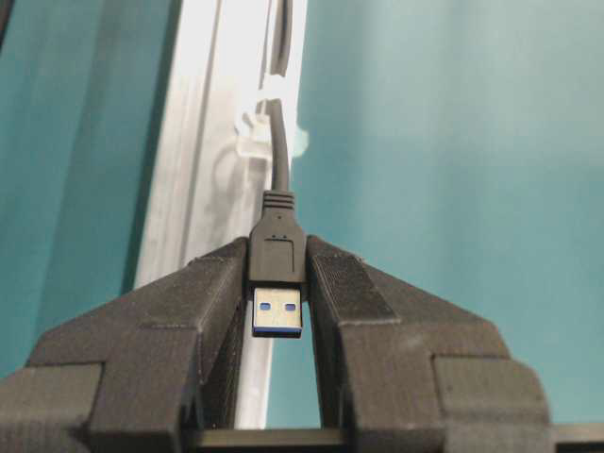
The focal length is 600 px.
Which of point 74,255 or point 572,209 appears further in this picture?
point 572,209

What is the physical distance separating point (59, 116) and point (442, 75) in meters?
0.199

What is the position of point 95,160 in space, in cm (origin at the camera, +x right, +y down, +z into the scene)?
(-9.2, -2.9, 28.5)

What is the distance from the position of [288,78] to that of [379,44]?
0.063m

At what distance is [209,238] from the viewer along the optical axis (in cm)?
26.0

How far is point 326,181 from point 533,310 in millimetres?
120

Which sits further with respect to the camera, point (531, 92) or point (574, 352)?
point (531, 92)

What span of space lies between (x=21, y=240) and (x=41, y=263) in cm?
1.4

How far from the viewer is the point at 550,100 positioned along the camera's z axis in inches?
12.97

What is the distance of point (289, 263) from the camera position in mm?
154

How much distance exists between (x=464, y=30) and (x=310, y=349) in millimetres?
197

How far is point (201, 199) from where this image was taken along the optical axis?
263 millimetres

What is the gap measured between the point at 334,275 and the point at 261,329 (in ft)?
0.124

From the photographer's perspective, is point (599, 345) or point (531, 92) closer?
point (599, 345)

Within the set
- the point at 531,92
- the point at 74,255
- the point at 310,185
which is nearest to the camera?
the point at 74,255

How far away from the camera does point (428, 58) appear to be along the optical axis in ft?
1.072

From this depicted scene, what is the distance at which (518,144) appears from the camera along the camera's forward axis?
31.9 centimetres

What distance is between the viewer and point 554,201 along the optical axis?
0.312 metres

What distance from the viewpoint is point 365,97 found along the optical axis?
1.034 feet

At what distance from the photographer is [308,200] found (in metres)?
0.295

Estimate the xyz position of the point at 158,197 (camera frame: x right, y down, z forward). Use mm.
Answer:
(-57, -11, 260)

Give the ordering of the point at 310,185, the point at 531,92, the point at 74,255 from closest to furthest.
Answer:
the point at 74,255 → the point at 310,185 → the point at 531,92

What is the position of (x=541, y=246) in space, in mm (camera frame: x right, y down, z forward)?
(127, 12, 304)
